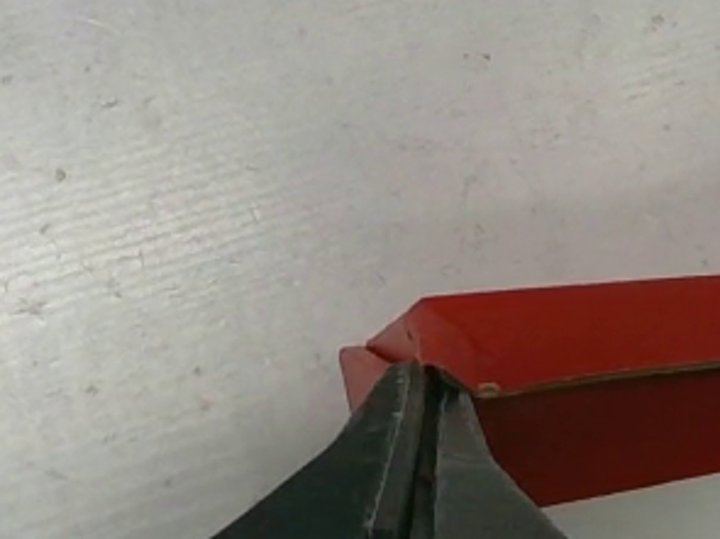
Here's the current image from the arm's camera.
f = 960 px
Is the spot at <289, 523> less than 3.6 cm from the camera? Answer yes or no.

No

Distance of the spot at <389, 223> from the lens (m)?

I'd estimate 0.237 m.

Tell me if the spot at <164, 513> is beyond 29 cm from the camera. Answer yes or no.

No

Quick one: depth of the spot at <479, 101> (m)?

About 0.243 m from the camera.

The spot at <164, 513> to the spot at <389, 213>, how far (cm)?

I get 8.8 cm.

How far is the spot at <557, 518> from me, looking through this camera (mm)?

234 mm or so.

